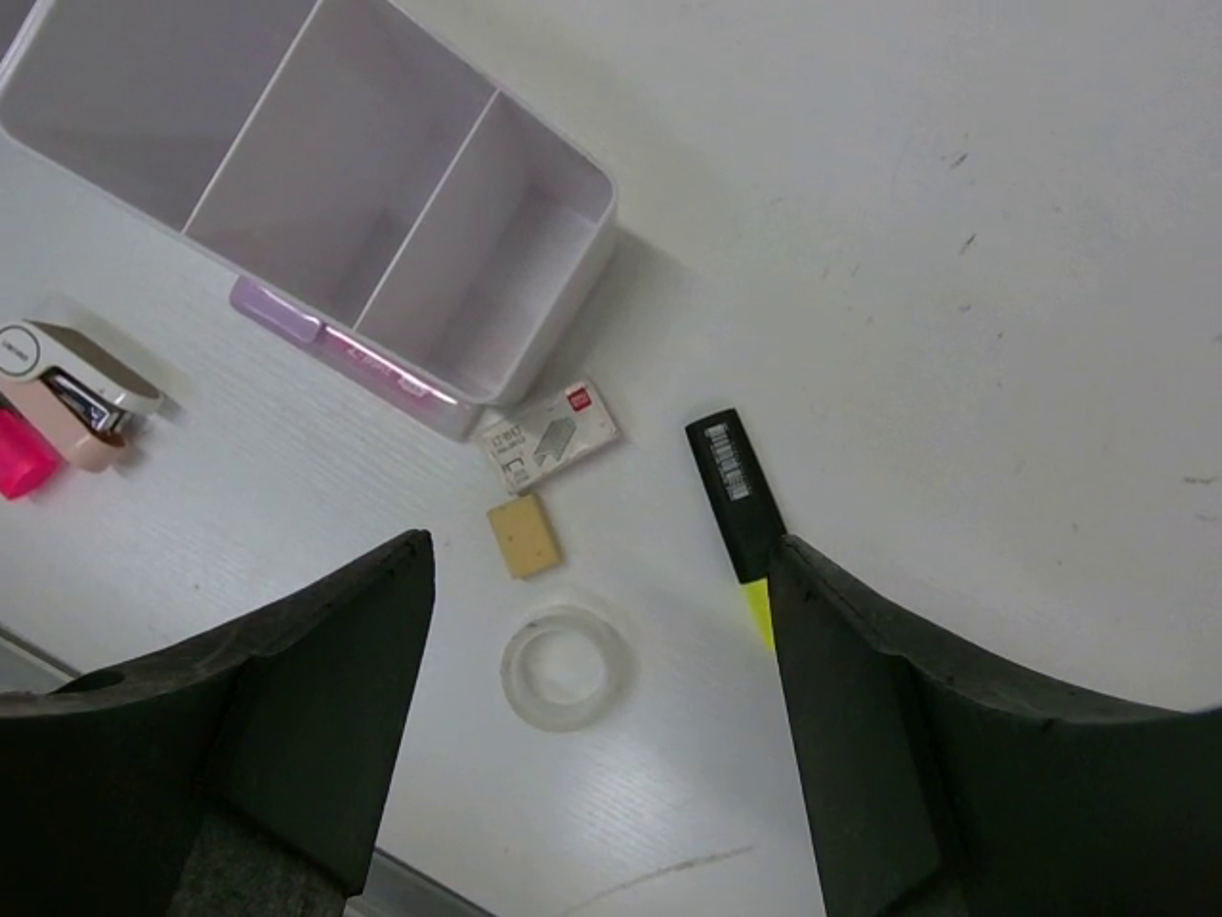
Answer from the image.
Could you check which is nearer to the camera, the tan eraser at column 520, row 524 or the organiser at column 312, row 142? The organiser, it seems.
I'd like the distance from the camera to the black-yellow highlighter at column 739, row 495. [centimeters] It's about 32.0 cm away.
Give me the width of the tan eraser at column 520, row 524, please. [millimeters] 22 mm, roughly.
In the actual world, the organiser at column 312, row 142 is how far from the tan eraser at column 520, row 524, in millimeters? Straight line: 165 mm.
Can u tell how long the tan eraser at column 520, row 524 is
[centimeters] Around 3.2 cm long.
